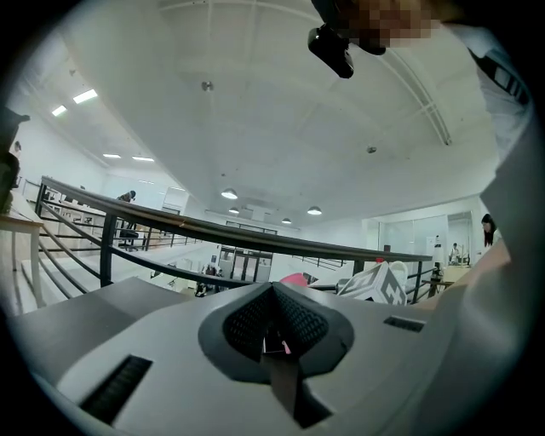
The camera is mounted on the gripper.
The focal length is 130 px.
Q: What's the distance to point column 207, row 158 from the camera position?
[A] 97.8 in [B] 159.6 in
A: [B]
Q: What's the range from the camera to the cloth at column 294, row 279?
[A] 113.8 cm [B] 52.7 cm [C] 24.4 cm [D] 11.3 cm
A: [C]
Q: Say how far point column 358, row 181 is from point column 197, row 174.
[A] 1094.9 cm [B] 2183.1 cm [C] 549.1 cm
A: [C]
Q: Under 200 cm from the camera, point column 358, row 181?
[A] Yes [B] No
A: [B]
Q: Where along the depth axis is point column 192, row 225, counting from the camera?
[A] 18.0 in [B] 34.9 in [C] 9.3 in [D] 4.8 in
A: [A]
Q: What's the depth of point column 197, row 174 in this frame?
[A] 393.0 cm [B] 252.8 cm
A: [A]
